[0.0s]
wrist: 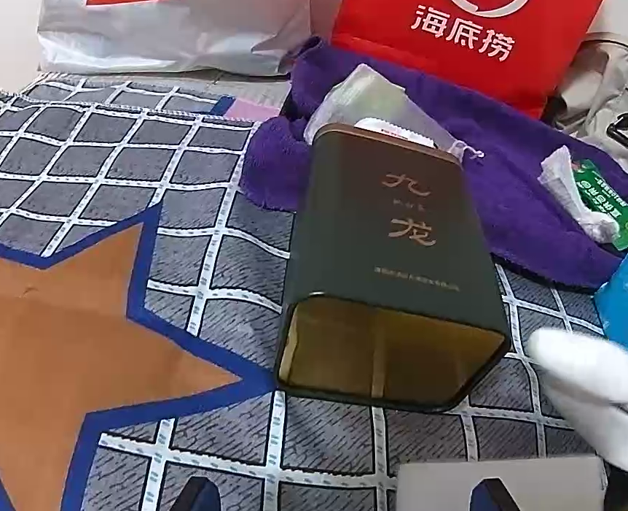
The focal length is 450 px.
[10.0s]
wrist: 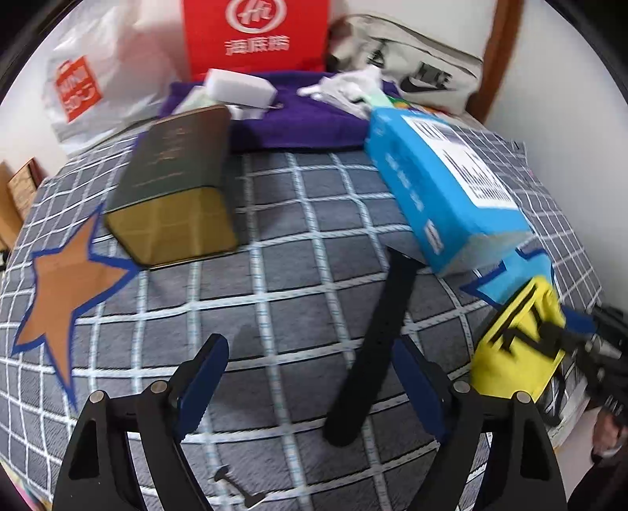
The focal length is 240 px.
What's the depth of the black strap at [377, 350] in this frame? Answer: 0.132 m
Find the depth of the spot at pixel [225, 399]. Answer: 0.112 m
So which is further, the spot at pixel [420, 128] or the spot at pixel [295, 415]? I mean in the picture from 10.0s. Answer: the spot at pixel [420, 128]
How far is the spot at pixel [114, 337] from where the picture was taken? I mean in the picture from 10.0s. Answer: 0.118 m
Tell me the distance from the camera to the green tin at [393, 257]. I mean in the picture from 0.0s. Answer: 0.155 m
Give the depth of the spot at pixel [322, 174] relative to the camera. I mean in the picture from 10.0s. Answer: 0.204 m
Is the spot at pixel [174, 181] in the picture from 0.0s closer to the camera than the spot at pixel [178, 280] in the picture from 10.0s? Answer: no
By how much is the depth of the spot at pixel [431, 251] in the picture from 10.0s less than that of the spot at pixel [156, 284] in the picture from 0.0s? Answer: 0.044 m
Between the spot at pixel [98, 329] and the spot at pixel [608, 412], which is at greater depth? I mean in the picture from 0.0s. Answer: the spot at pixel [98, 329]
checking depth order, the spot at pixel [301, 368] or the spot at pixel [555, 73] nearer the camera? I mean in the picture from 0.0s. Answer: the spot at pixel [301, 368]
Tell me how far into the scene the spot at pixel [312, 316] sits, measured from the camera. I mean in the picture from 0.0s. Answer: 0.145 m
